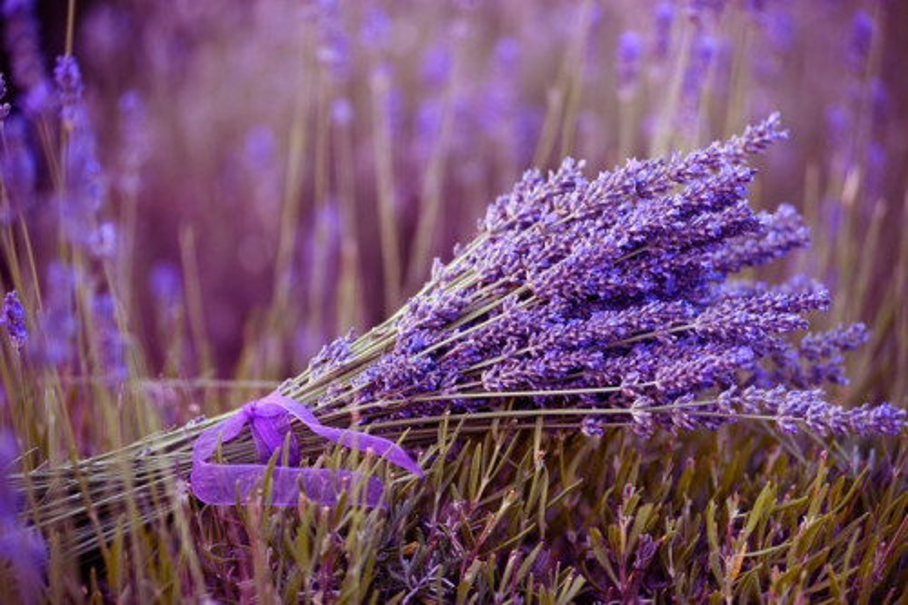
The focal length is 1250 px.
Side to side, the width of the purple flower cluster at (618, 311) is about 4.5 inches.
End to end, the lavender flower bud at (68, 88) spans about 1.5 inches.
From the viewpoint of this photo, the purple flower cluster at (618, 311) is 23.2 inches away.
Of the two, the lavender flower bud at (68, 88) and the purple ribbon at (287, 476), the one nearest the camera is the purple ribbon.
